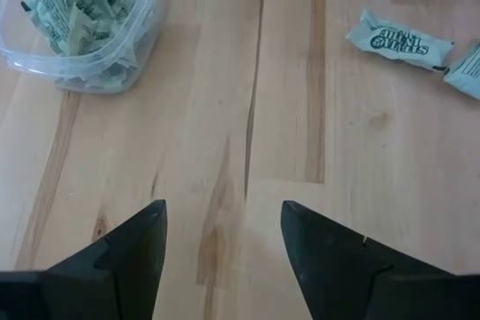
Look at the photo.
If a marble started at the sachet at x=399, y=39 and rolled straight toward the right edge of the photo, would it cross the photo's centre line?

no

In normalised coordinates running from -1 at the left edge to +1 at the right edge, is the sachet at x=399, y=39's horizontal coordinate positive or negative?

positive

